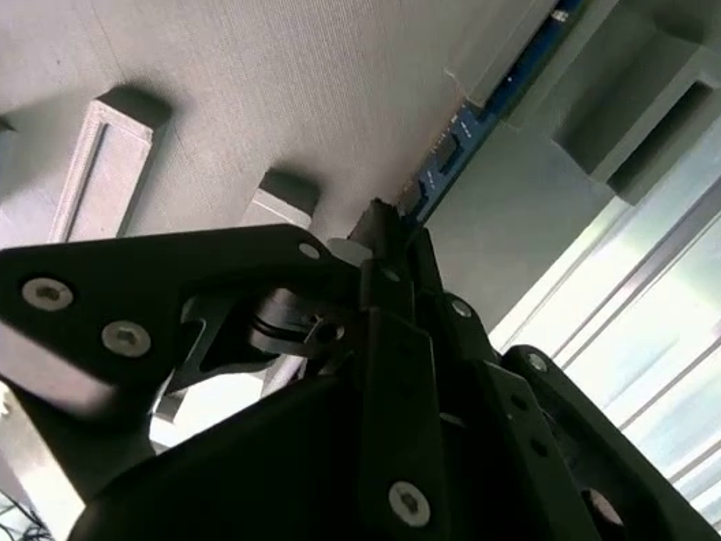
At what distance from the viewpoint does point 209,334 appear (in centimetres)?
9.7

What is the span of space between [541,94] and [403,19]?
1.59 inches

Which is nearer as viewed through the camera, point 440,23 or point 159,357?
point 159,357

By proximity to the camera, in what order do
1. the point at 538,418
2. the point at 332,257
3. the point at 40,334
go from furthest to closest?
the point at 332,257, the point at 538,418, the point at 40,334

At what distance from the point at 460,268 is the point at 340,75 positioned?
68 millimetres

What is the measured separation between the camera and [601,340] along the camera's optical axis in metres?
0.191

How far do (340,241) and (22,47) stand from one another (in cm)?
10.0

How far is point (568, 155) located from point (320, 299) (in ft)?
0.263

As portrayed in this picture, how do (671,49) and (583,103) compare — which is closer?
(671,49)

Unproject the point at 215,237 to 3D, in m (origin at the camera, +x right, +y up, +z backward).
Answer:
(-0.027, 0.006, -0.102)

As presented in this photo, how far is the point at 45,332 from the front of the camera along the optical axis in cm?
6.6

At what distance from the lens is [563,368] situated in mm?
197

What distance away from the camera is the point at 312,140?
0.494 feet

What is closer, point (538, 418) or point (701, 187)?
point (538, 418)

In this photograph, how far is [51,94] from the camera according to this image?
0.147m

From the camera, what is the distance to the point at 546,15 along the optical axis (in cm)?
11.2

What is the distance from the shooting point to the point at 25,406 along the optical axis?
0.215ft

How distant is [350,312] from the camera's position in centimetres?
10.6

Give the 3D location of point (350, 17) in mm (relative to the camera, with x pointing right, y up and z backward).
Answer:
(-3, 63, -135)

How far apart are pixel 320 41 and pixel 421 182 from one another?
0.146 ft

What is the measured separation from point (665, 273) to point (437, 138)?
9.1 centimetres

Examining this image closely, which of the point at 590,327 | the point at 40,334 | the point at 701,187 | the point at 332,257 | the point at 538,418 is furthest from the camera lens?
the point at 590,327

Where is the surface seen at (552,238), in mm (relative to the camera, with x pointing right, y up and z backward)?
(58, 10, -164)
